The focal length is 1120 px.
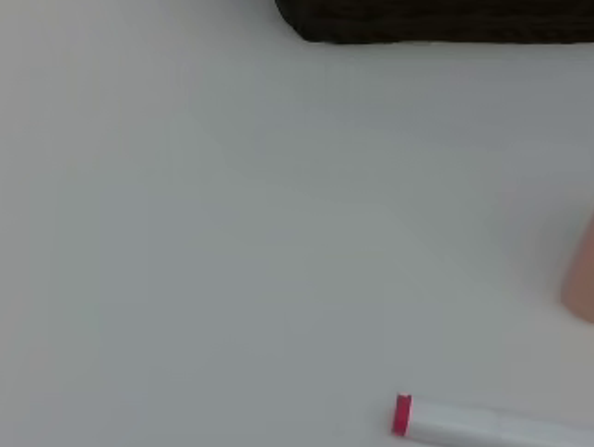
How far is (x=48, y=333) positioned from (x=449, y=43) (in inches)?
9.45

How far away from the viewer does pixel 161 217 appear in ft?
1.540

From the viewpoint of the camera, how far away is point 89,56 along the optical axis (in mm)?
524

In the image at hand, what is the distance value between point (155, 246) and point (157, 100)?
0.270ft

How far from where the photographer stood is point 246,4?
0.553 m

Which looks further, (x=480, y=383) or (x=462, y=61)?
(x=462, y=61)

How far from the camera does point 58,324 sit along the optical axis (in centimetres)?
43.3

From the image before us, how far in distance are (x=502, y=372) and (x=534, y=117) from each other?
13.8 centimetres

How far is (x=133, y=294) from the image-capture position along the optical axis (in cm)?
44.4

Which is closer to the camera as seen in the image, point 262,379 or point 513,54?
point 262,379

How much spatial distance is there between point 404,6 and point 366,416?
0.195 metres

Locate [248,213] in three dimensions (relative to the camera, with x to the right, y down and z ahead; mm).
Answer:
(-21, -4, 474)

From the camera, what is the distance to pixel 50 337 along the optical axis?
430mm

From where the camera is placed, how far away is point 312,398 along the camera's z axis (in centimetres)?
42.1

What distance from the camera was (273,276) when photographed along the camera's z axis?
0.455 metres

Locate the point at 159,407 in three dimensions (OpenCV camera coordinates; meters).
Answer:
(-0.051, 0.069, 0.414)

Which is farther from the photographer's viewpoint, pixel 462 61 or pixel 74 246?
pixel 462 61

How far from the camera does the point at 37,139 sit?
49.1cm

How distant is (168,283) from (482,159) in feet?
0.502

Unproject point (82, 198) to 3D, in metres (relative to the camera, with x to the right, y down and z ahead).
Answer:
(-0.091, -0.011, 0.473)

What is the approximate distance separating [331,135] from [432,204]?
0.057 metres
